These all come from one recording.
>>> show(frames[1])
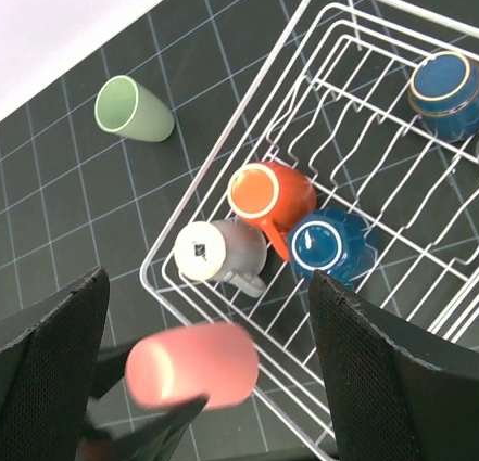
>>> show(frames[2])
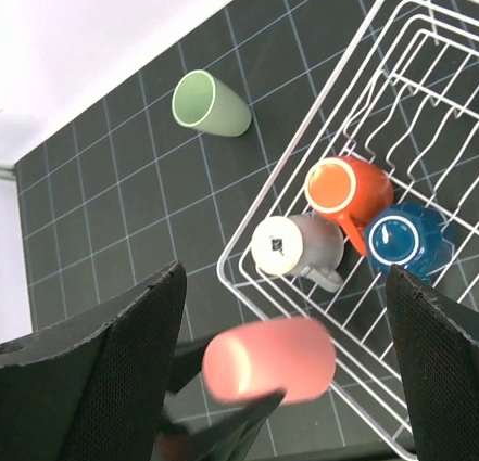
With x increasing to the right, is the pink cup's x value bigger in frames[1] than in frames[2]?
no
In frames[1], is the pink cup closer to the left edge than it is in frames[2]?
yes
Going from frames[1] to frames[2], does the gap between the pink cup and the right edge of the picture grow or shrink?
shrink
